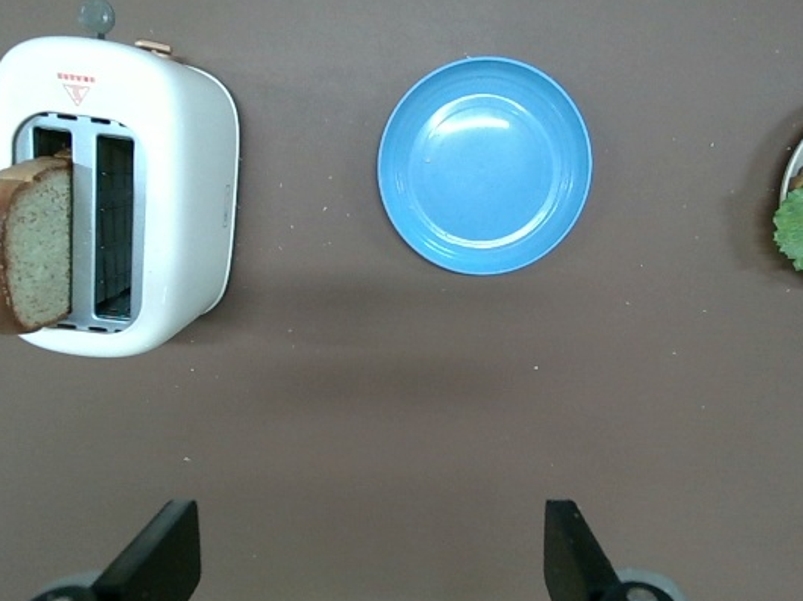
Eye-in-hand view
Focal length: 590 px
If the camera image is displayed rotated a half-turn, which side, right or left, would the toaster at (x=144, y=121) be on relative to the bread slice at (x=20, y=212)?
Left.
In OpenGL-style texture coordinates with v = 0 at the bottom of the image, which has the smaller v, the bread slice at (x=20, y=212) or the toaster at (x=144, y=121)?
The bread slice.
In standard pixel coordinates, does the bread slice at (x=20, y=212) have a smaller x-coordinate than the toaster at (x=144, y=121)?
Yes.
After turning the picture upside down, would the bread slice at (x=20, y=212) end up nearer the top edge than the toaster at (x=144, y=121)?
Yes.
